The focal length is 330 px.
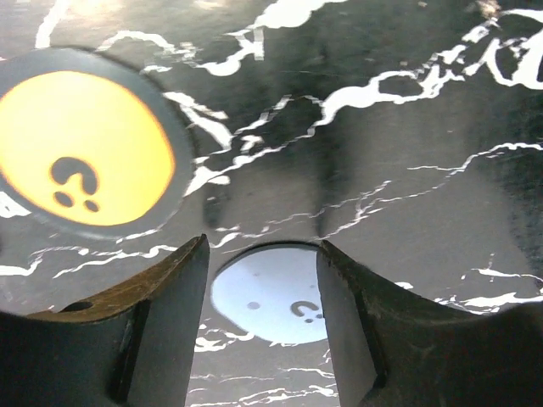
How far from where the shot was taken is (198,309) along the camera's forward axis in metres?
0.13

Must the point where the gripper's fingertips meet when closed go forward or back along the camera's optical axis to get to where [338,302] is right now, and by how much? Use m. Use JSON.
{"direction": "back", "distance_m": 0.041}

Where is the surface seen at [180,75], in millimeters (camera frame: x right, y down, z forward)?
(-29, -44, 111)

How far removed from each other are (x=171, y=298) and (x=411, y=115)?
0.10 metres

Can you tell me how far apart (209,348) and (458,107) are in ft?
0.65

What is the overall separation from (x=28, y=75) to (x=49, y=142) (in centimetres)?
2.5

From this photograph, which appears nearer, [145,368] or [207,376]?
[145,368]

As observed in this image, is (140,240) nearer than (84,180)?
No

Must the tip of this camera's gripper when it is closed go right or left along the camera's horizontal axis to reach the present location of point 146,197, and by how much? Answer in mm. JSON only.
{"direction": "left", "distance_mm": 49}

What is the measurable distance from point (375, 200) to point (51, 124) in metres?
0.13

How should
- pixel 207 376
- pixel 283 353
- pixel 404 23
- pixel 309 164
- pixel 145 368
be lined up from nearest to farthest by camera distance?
pixel 145 368 < pixel 404 23 < pixel 309 164 < pixel 283 353 < pixel 207 376

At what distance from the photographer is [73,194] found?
14.5 cm

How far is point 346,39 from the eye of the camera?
0.333 ft

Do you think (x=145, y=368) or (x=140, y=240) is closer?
(x=145, y=368)

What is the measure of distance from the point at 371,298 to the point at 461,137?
7.4 cm

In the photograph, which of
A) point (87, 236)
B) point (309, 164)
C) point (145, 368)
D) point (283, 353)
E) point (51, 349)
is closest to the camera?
point (51, 349)

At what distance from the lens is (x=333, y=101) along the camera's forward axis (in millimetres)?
114

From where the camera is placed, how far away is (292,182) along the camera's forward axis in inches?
5.33

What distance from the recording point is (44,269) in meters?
0.18

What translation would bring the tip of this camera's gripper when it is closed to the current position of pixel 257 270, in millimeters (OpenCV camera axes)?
(-2, 14, 17)

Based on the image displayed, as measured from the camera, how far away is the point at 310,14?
3.85 inches

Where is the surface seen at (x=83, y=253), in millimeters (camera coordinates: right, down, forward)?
(-93, 24, 170)

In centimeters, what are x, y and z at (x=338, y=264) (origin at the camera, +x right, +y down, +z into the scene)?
(2.4, 2.0, 11.1)

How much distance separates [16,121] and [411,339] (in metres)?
0.15

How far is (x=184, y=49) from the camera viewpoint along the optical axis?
0.11 m

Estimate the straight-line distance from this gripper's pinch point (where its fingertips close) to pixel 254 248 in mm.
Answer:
12

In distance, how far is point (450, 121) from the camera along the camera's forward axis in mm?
115
